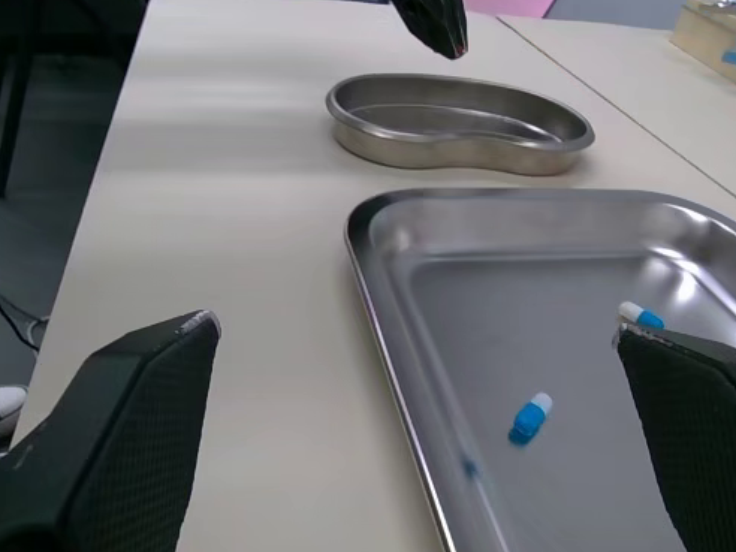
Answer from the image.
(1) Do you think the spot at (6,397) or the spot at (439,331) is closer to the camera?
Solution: the spot at (439,331)
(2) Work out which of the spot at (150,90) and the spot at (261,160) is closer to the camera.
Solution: the spot at (261,160)
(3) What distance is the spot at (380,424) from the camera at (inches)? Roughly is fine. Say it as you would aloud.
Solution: eight inches
